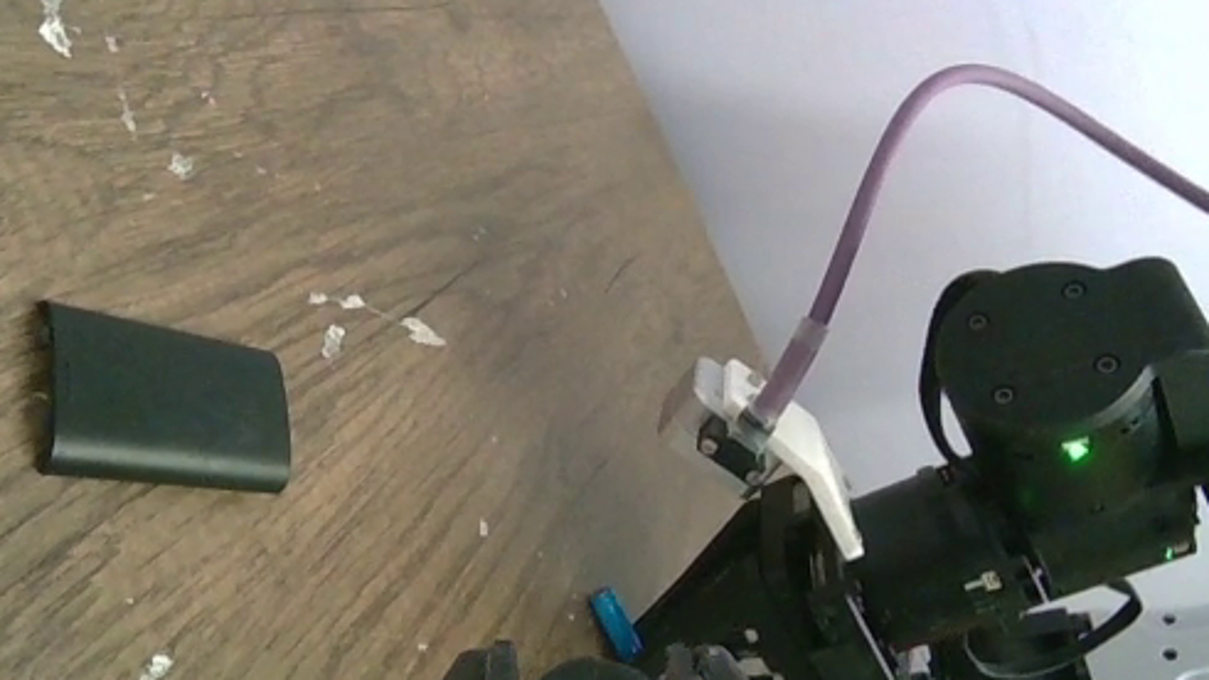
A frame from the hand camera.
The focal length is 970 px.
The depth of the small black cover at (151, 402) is 22.0 centimetres.
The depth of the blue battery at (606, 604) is 38.0 centimetres.
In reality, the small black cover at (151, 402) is 3.7 centimetres wide.
